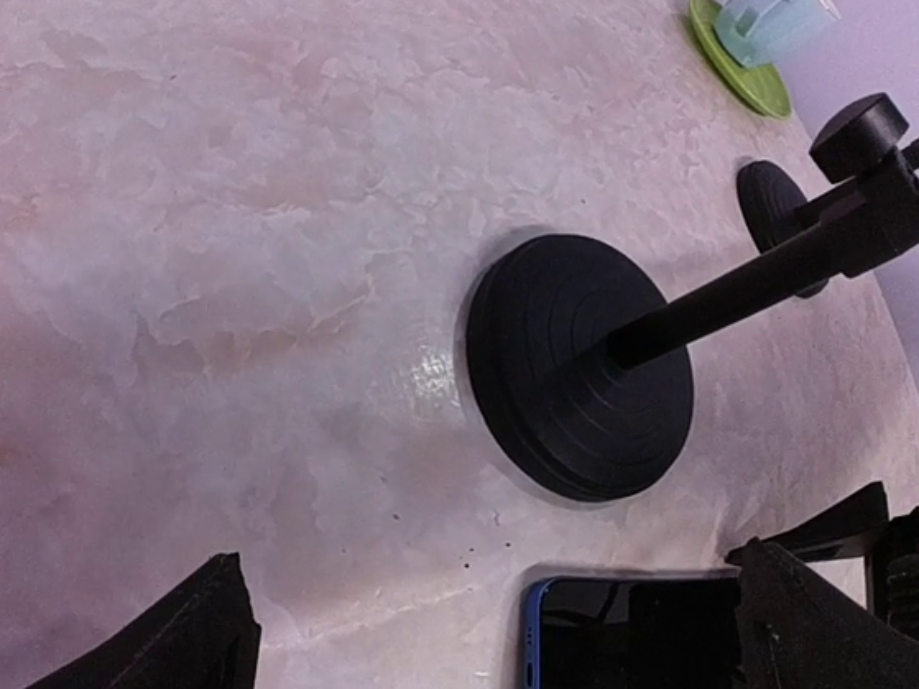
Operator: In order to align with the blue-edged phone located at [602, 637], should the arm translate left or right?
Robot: right
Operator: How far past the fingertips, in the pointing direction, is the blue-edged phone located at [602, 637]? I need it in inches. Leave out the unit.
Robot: 2.0
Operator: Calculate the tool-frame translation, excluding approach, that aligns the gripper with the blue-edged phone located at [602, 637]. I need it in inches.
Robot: 1.6 to the right and 4.1 down
